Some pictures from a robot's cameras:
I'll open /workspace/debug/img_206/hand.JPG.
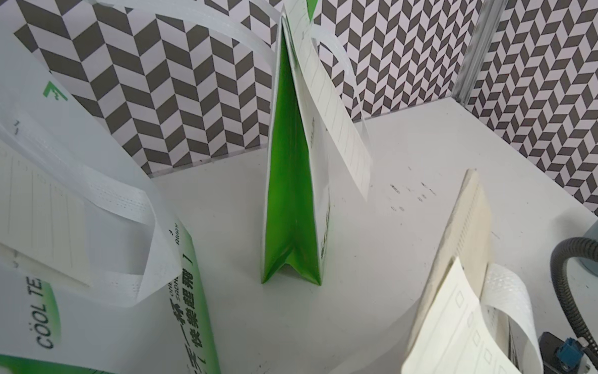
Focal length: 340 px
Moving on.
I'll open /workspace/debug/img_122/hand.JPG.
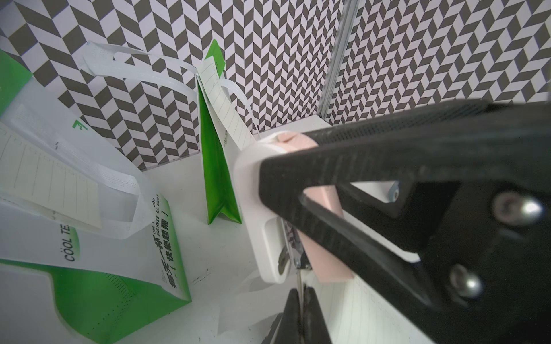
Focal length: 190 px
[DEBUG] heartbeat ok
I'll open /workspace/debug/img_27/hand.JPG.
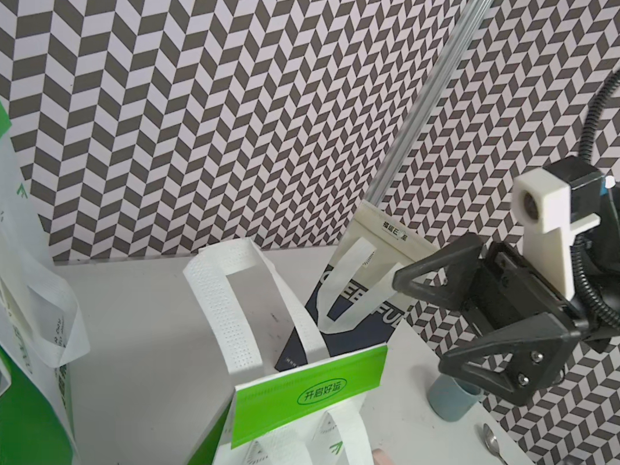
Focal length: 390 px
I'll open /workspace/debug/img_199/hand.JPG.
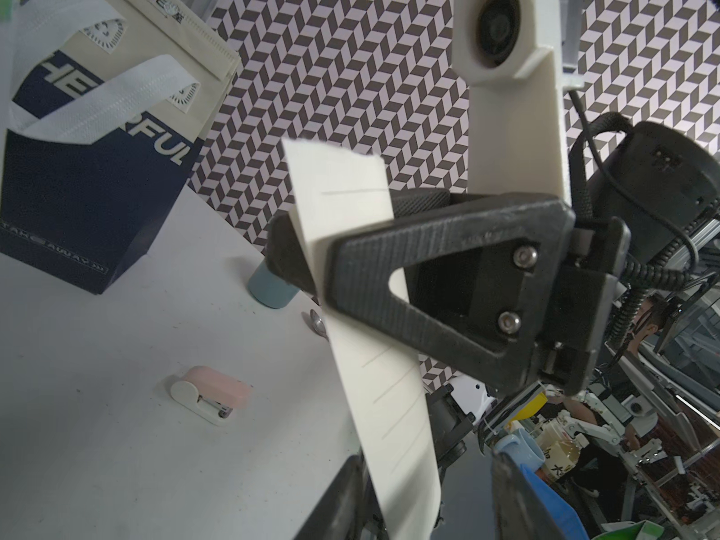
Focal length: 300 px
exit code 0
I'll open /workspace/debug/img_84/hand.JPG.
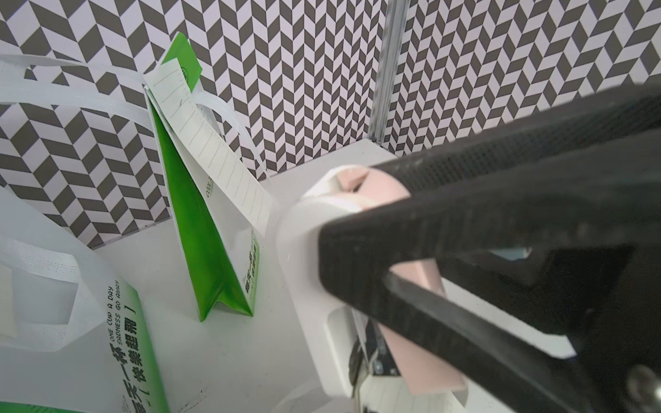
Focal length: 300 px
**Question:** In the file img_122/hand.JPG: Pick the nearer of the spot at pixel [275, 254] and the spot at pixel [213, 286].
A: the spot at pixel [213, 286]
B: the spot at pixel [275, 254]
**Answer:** B

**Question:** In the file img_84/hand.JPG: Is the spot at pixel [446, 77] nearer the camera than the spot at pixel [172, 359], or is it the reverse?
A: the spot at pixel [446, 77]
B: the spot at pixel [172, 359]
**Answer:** B

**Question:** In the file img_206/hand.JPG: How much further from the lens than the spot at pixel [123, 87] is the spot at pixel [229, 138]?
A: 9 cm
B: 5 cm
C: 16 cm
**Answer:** A

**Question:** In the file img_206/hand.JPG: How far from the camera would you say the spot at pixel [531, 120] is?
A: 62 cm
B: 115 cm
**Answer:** A

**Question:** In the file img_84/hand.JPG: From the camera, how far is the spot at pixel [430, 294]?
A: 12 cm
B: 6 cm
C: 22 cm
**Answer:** B

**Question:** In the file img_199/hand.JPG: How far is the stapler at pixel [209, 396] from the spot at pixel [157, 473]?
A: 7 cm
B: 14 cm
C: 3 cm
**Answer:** A

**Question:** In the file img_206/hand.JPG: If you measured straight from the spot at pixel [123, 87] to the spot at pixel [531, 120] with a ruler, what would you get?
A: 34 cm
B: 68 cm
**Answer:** B

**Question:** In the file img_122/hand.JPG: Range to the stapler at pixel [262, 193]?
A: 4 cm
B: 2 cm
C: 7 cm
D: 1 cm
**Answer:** C

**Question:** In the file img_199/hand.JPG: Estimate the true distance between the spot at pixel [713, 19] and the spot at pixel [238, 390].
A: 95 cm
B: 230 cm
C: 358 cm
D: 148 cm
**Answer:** A

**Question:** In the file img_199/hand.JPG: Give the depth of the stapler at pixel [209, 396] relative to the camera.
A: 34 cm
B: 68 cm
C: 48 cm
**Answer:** A

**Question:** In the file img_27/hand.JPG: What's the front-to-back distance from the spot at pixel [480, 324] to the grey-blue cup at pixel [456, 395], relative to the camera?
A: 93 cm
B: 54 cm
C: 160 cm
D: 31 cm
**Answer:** D

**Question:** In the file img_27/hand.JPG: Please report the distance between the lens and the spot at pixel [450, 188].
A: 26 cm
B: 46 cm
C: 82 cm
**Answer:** C

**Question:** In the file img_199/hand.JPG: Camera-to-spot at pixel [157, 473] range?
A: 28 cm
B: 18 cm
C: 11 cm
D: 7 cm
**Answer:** A

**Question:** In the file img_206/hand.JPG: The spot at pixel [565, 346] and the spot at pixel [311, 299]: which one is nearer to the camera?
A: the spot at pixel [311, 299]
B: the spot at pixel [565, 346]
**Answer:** B

